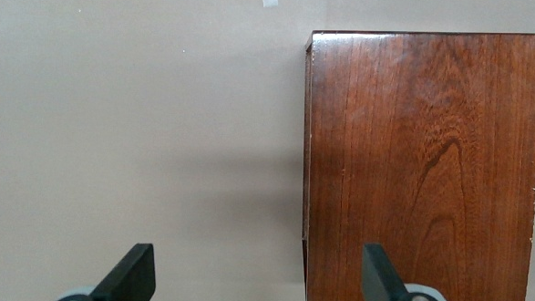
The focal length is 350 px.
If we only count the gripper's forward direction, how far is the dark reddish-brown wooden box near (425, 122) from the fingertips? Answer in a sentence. Projected onto the approach axis, the distance from the fingertips to the dark reddish-brown wooden box near (425, 122) comes to 22.4 cm.
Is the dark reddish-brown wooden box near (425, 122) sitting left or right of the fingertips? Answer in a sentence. In this image, the dark reddish-brown wooden box near (425, 122) sits on the gripper's right.
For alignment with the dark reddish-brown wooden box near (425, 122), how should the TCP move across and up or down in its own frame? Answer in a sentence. Aligning the claw with the dark reddish-brown wooden box near (425, 122) in the gripper's frame takes 16.7 cm right and 4.2 cm up.
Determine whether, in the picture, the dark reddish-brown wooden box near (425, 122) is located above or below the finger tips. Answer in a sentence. The dark reddish-brown wooden box near (425, 122) appears above the finger tips in the picture.
